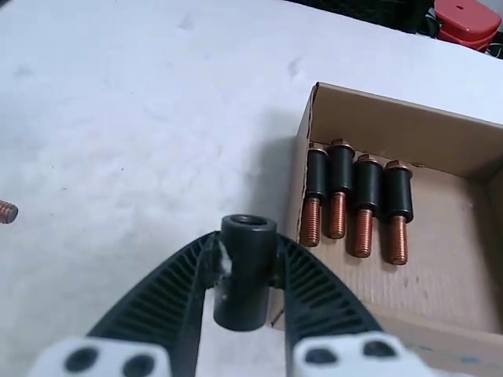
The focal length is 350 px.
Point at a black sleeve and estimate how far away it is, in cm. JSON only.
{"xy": [244, 271], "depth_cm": 12.2}
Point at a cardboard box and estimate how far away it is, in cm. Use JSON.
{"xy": [440, 141], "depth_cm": 25.1}
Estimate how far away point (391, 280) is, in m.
0.21
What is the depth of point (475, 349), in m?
0.16
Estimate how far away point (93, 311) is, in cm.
17.7
